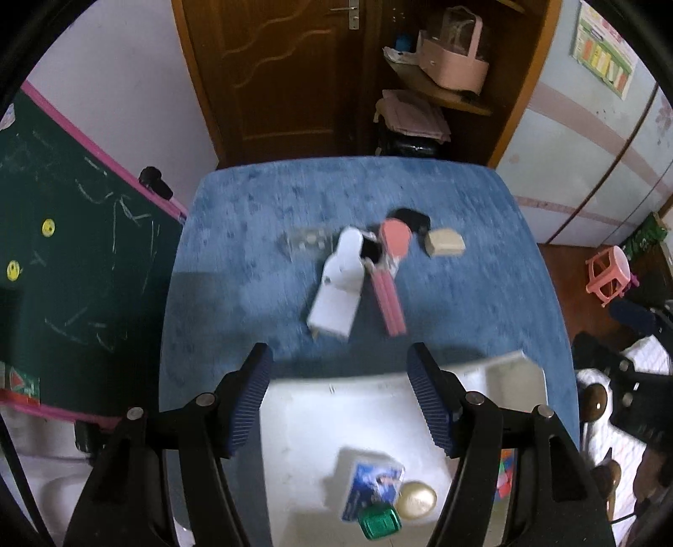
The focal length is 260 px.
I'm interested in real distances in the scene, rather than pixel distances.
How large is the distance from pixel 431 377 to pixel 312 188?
40.4cm

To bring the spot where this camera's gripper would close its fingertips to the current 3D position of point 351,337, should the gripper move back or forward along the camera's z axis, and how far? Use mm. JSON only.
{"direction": "forward", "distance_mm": 192}

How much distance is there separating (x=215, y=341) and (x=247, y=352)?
1.94 inches

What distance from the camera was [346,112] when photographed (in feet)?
3.751

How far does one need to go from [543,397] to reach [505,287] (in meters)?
0.196

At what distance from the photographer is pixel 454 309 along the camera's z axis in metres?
0.339

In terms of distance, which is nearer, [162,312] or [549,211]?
[162,312]

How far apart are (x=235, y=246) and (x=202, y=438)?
1.174 ft

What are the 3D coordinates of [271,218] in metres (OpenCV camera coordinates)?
(-0.108, -0.102, 0.402)

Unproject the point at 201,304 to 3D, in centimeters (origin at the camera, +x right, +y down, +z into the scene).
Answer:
(-19.6, 3.4, 33.7)

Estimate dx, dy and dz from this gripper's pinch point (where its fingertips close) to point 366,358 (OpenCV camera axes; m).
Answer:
(0.035, 0.061, 0.180)

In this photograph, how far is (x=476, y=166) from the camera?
1.572 ft

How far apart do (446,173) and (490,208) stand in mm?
114

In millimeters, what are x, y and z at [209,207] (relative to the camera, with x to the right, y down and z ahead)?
(-231, -134, 414)

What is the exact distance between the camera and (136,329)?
386mm

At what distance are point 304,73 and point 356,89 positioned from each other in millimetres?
270

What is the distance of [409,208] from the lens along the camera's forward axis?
0.415 m

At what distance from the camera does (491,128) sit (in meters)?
0.627

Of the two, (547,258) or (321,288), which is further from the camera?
(547,258)

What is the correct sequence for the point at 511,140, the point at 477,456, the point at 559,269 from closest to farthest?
the point at 477,456 → the point at 511,140 → the point at 559,269

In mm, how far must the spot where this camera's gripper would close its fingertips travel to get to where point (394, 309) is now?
196

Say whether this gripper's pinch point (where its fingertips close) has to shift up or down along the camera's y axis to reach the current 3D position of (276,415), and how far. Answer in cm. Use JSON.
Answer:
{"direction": "down", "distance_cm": 10.7}

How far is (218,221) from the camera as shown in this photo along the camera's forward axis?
40.1cm

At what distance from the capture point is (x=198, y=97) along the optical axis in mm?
918

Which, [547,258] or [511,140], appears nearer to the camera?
[511,140]

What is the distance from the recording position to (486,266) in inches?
14.53

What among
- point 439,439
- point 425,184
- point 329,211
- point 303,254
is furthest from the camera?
point 425,184
